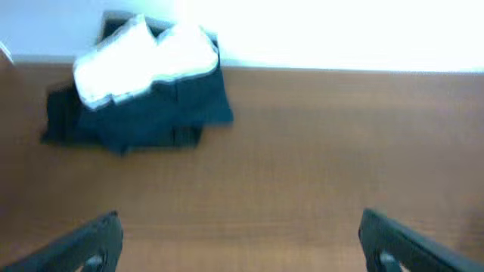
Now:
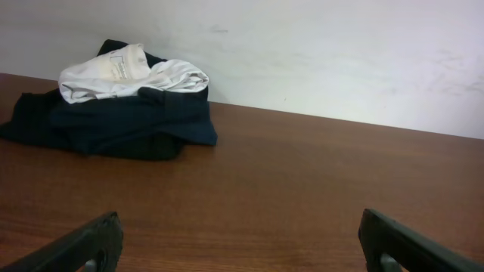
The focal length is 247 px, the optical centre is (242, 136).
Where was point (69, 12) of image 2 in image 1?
out of view
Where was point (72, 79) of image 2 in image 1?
[87, 83]
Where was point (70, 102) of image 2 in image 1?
[93, 107]
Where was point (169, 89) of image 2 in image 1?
[180, 76]
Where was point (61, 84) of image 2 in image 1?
[79, 88]
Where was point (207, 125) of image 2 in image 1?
[222, 103]
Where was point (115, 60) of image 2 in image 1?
[121, 49]
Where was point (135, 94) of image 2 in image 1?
[149, 89]
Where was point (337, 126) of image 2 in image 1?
[357, 77]
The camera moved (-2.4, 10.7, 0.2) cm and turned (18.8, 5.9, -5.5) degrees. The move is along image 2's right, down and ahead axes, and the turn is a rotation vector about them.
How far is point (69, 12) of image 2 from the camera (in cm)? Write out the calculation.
Match in image 1: out of view, so can't triangulate
Depth ≈ 52.2 cm
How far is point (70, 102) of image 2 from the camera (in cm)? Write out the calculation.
Match in image 1: (93, 107)
Lens distortion: small
Without the rotation = (93, 107) rotated by (-18.8, -5.9, 5.5) degrees = (55, 173)
Parallax in y = 173 − 102 = 71 px
Pixels from centre = 173 − 136 = 37 px
Depth = (focal length × move down − pixels from centre × move ahead) / parallax = (247 × 10.7 − 37 × 0.2) / 71 = (2642.9 − 7.4) / 71 = 2635.5 / 71 = 37.1 cm
